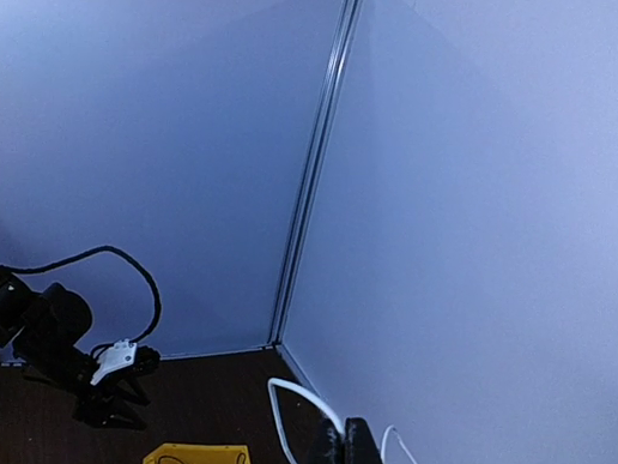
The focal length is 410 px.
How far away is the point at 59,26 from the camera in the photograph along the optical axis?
0.555m

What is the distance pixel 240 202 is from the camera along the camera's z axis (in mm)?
877

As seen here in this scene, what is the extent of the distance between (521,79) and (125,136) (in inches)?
26.52

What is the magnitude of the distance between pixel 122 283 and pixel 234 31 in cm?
56.6

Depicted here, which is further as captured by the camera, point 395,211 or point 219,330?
point 219,330

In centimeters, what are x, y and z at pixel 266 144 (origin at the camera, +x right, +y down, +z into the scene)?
(-9.1, -18.5, 84.9)

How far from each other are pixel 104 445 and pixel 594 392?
0.777 metres

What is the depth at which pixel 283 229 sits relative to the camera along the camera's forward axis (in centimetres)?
96.0

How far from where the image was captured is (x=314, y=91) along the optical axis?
0.848 metres

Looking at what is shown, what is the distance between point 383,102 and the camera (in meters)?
0.716

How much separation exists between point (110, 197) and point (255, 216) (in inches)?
12.75

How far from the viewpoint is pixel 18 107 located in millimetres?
577

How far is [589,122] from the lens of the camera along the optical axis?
38.9cm

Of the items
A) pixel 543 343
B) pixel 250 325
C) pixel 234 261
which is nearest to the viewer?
pixel 543 343

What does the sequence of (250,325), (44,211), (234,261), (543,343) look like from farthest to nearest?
(250,325), (234,261), (44,211), (543,343)

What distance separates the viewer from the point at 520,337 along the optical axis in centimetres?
47.8

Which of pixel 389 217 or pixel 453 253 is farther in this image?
pixel 389 217

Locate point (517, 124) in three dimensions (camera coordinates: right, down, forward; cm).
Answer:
(27.8, -14.4, 48.0)

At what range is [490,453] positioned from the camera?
1.638 feet

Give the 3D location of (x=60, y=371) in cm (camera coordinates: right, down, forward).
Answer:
(-31.4, 17.5, 42.8)

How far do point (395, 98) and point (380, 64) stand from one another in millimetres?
92

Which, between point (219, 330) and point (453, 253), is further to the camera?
point (219, 330)

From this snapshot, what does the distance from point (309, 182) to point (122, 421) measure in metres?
0.631
